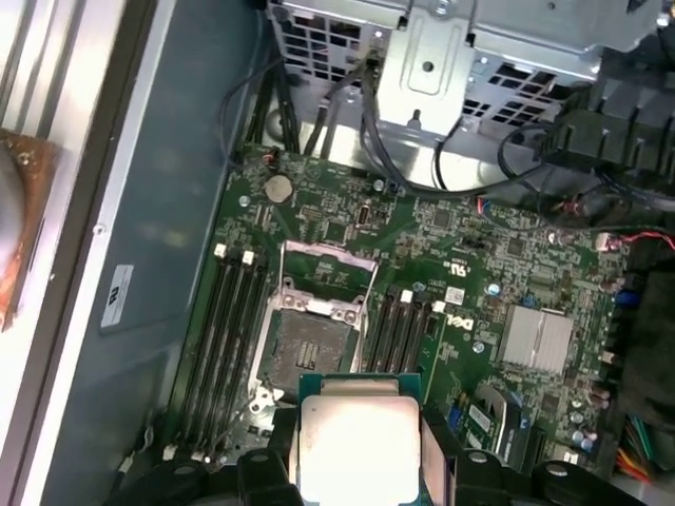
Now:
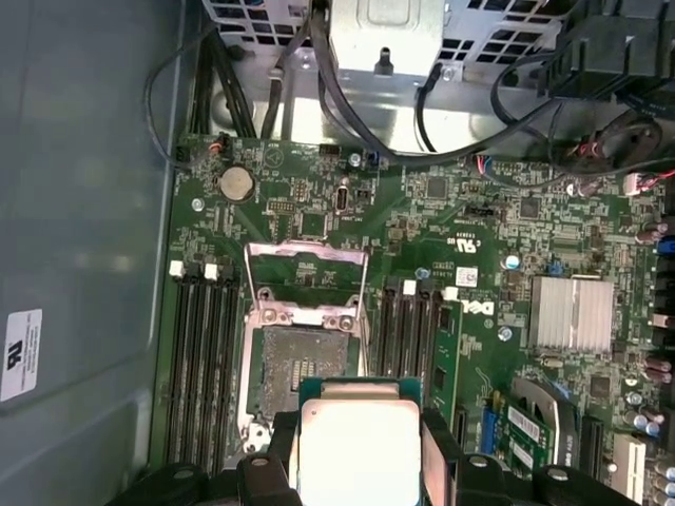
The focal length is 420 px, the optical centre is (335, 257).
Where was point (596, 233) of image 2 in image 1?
[567, 277]
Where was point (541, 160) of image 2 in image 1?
[531, 210]
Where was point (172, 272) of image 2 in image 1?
[216, 253]
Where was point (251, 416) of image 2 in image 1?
[260, 381]
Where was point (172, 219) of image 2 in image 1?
[221, 209]
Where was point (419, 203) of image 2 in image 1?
[425, 229]
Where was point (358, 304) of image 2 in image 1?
[362, 303]
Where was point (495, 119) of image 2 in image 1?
[499, 170]
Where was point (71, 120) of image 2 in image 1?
[177, 130]
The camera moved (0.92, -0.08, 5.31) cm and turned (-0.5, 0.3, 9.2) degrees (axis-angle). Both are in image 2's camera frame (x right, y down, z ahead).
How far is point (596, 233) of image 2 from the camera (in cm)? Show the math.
In image 1: (567, 277)
Lens distortion: small
With the camera's turn undone = (567, 277) rotated by (0.5, -0.3, -9.2) degrees = (564, 236)
Parallax in x = 564 - 596 = -32 px
Pixels from centre = 564 - 335 = 229 px
Depth = (focal length · move right - pixels from centre · move ahead) / parallax = (420 · 0.92 - 229 · 5.31) / (-32) = (386.4 - 1215.99) / (-32) = -829.59 / (-32) = 25.9 cm
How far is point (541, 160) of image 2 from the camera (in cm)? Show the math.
In image 1: (531, 210)
Lens distortion: small
With the camera's turn undone = (531, 210) rotated by (0.5, -0.3, -9.2) degrees = (518, 176)
Parallax in x = 518 - 541 = -23 px
Pixels from centre = 518 - 335 = 183 px
Depth = (focal length · move right - pixels from centre · move ahead) / parallax = (420 · 0.92 - 183 · 5.31) / (-23) = (386.4 - 971.73) / (-23) = -585.33 / (-23) = 25.4 cm
